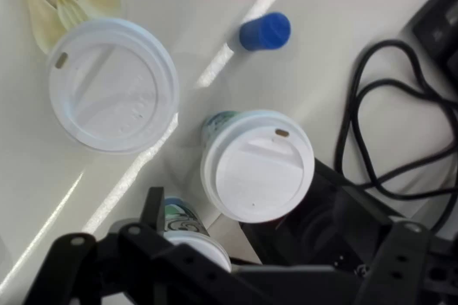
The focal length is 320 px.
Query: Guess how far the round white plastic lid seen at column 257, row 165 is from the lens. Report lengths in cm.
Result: 24 cm
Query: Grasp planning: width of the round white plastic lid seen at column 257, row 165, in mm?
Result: 83 mm
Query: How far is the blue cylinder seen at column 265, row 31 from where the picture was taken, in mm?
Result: 270 mm
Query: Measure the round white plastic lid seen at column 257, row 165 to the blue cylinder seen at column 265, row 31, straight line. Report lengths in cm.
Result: 12 cm
